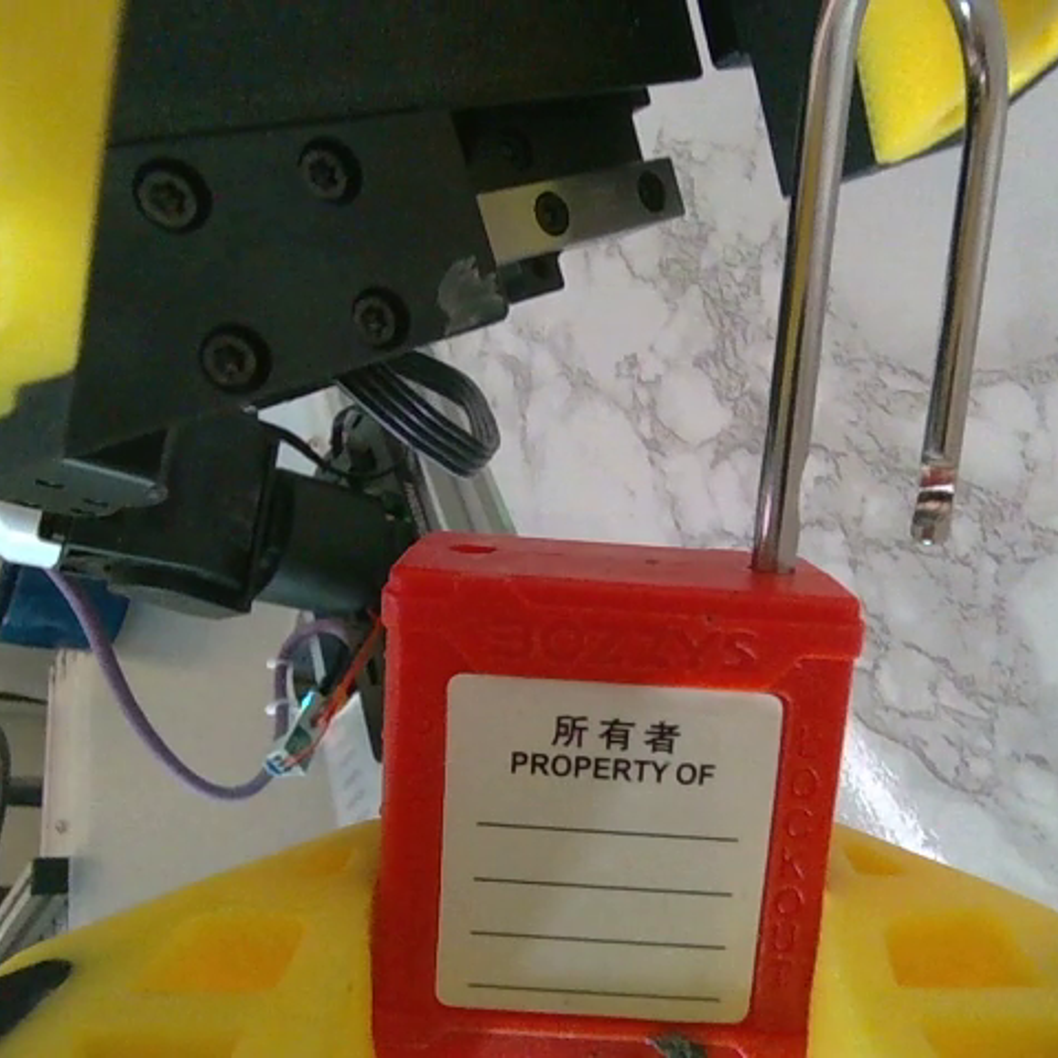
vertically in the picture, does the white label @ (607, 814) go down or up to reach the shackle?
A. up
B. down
A
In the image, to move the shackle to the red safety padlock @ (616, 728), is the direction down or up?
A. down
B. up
A
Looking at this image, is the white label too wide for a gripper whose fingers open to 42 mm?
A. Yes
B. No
B
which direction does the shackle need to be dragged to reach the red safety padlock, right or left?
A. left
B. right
A
